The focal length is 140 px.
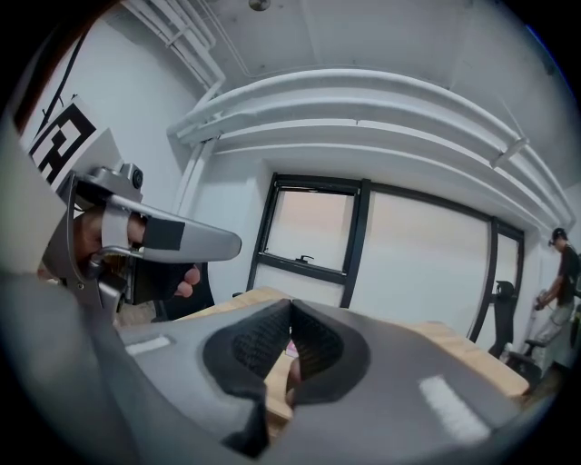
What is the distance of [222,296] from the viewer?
1120mm

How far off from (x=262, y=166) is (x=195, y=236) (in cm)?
132.4

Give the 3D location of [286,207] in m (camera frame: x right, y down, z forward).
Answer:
(-0.052, -0.250, 1.430)

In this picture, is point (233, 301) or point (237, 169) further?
point (237, 169)

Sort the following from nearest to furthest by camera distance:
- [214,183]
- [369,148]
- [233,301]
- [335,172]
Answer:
1. [233,301]
2. [369,148]
3. [335,172]
4. [214,183]

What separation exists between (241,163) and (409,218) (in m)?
1.723

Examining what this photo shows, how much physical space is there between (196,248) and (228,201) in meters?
1.324

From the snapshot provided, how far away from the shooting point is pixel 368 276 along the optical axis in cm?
108.9

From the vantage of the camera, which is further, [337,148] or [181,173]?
[181,173]

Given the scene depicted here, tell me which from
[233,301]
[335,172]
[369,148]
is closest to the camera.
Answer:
[233,301]

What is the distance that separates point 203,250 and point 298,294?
4.309 feet

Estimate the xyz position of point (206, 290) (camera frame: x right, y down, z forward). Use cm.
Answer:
(-64.1, 44.6, 89.4)

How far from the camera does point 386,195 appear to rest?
1.142m

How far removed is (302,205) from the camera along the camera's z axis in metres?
1.380

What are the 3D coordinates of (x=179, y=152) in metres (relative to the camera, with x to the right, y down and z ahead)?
(-1.418, -1.003, 1.303)

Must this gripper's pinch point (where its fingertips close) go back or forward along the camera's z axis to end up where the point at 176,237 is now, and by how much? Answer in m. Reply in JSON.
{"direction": "back", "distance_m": 0.032}

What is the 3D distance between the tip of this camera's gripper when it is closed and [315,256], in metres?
1.209

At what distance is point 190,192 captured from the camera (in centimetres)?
117.3

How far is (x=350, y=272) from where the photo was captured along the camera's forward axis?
3.470 feet

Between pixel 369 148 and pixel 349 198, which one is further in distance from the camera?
pixel 349 198

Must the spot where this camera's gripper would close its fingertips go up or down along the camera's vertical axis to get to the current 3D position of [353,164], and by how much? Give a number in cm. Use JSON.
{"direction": "up", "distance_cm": 59.8}

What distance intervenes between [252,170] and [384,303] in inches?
68.02

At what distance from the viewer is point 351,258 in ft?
3.528

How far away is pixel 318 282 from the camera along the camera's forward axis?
1.215 meters

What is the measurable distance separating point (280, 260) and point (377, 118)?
1397 millimetres

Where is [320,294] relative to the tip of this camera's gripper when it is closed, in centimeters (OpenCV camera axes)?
(27.4, 53.9, 108.9)

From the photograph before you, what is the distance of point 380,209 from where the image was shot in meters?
1.141
